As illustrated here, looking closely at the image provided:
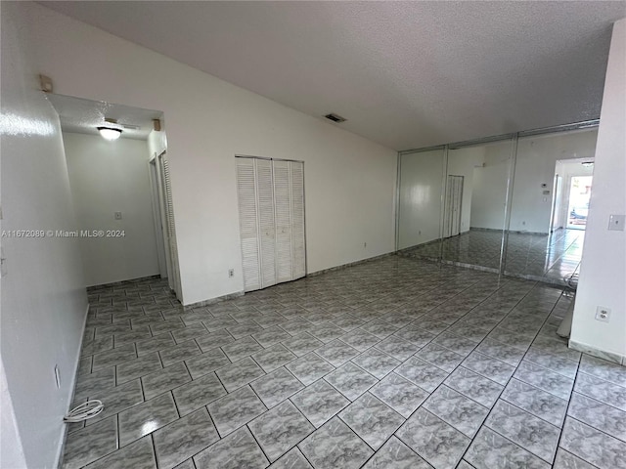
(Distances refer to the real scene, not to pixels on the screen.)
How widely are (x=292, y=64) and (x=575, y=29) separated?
255 cm

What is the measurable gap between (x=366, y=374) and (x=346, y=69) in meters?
3.15

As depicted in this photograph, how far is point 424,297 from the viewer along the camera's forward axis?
3.78 meters

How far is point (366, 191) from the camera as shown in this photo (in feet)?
18.5

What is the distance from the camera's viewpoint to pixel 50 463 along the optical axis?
4.47 ft

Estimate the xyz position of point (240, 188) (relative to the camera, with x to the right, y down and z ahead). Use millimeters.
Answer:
(-1057, -674, 3859)

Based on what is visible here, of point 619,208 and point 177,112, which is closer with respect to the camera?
point 619,208

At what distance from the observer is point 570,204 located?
6.68 metres

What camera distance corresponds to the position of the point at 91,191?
4246mm

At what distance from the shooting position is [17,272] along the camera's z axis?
131 cm

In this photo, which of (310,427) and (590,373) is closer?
(310,427)

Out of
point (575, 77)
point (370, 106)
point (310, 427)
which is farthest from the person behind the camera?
point (370, 106)

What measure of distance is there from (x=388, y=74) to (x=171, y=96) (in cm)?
257

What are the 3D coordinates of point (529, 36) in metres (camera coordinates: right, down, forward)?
(1.85, -1.69, 2.27)

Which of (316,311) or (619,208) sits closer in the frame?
(619,208)

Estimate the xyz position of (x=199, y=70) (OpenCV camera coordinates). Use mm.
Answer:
(-1435, -2063, 3350)

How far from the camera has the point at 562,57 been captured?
98.3 inches

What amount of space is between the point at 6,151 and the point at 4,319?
84 centimetres

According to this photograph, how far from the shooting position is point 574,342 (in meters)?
2.47

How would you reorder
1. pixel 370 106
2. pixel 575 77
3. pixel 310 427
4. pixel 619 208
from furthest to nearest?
1. pixel 370 106
2. pixel 575 77
3. pixel 619 208
4. pixel 310 427

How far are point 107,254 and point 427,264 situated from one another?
5.97 metres

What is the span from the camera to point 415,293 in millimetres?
3941

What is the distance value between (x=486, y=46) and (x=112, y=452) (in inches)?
166
